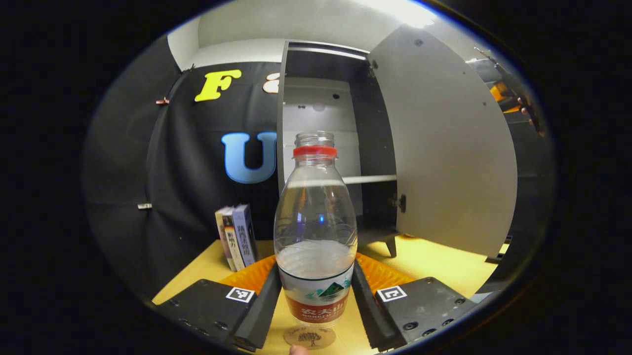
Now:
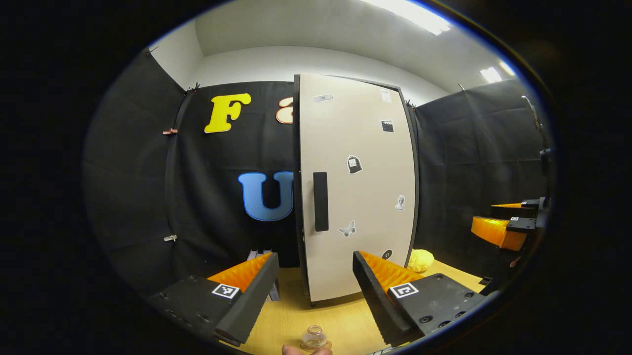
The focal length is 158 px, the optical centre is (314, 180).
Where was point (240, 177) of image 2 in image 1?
[223, 138]
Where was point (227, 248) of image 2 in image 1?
[202, 217]
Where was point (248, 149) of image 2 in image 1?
[234, 113]
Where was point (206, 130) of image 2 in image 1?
[196, 99]
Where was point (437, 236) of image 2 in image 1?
hidden
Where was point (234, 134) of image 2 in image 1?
[222, 102]
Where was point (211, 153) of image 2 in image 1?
[198, 119]
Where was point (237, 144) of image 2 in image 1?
[224, 110]
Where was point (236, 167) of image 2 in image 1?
[221, 129]
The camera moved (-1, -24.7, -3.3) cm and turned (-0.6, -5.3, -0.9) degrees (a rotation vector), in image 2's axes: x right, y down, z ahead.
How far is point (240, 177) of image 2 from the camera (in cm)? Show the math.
Match in image 1: (223, 138)
Lens distortion: too large to triangulate
Estimated depth ~ 77.8 cm
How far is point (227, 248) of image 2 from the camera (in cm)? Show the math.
Match in image 1: (202, 217)
Lens distortion: too large to triangulate
Estimated depth ~ 75.9 cm
